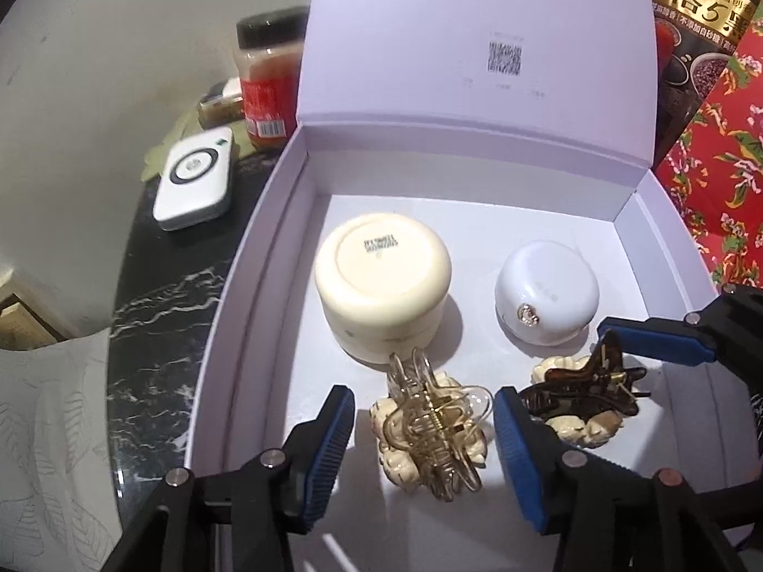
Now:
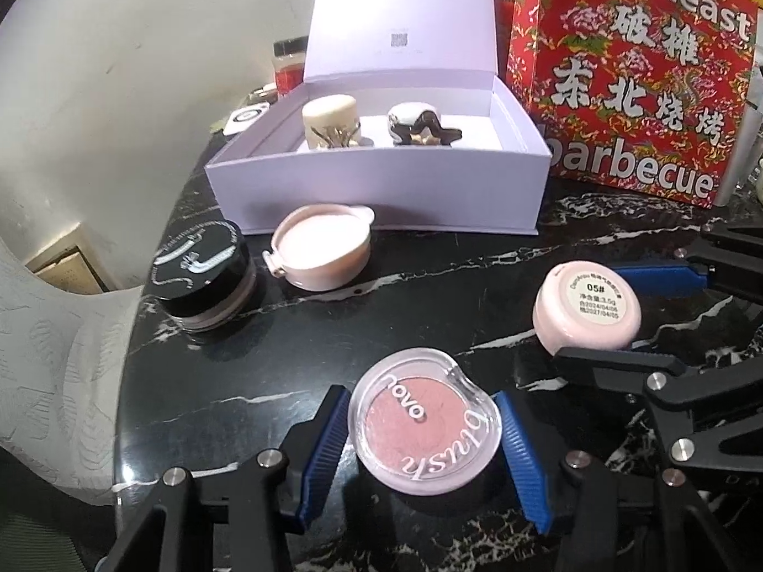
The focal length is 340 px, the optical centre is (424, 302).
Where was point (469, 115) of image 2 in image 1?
[585, 216]
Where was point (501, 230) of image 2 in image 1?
hidden
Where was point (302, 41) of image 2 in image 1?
[293, 24]
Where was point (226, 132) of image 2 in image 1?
[162, 211]
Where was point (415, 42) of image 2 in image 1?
[531, 72]
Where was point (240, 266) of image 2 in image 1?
out of view
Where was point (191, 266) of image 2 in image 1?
out of view
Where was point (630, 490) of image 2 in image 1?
on the gripper
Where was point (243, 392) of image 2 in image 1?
out of view
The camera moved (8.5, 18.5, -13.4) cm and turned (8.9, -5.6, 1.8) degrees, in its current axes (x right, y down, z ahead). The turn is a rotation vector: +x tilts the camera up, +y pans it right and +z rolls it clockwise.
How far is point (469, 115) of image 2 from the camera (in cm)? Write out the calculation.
In image 1: (585, 216)
Lens distortion: too large to triangulate
Depth by eye ≈ 35.2 cm
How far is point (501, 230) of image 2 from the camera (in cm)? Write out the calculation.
In image 1: hidden, so can't triangulate
Depth by eye ≈ 21.4 cm
